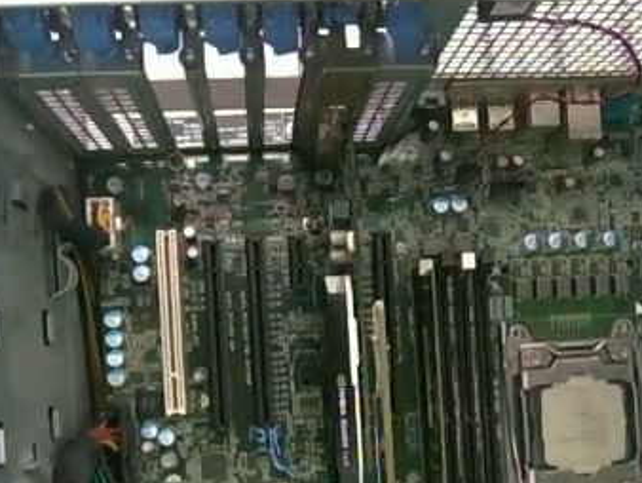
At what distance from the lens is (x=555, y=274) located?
1.232ft

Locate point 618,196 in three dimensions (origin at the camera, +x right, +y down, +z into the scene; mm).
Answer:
(153, -23, 385)

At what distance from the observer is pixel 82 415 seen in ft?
1.09

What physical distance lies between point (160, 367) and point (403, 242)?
0.434 ft

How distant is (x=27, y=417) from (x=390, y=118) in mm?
190

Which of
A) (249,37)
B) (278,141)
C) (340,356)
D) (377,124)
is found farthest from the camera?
(278,141)

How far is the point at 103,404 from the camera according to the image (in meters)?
0.34

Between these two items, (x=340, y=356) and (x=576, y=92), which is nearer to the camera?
(x=340, y=356)

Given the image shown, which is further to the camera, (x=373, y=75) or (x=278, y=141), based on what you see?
(x=278, y=141)

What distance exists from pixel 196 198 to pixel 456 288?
0.439 feet

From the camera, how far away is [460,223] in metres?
0.38

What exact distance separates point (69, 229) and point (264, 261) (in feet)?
0.32

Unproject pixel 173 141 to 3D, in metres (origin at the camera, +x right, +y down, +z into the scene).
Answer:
(-0.066, -0.044, 0.351)

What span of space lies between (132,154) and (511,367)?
0.21 metres

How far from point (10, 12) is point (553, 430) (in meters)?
0.29

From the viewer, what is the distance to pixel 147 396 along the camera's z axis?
1.143 ft

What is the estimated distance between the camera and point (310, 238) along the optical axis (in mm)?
370

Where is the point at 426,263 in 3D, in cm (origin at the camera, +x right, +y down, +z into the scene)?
(5.0, 1.1, 35.2)

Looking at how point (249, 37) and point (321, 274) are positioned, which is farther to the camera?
point (321, 274)

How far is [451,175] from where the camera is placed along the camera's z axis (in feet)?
1.25

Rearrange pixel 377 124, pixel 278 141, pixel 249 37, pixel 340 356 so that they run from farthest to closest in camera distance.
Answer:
pixel 278 141 > pixel 377 124 > pixel 340 356 > pixel 249 37

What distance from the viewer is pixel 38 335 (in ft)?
0.95

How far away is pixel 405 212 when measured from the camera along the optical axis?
1.233 feet
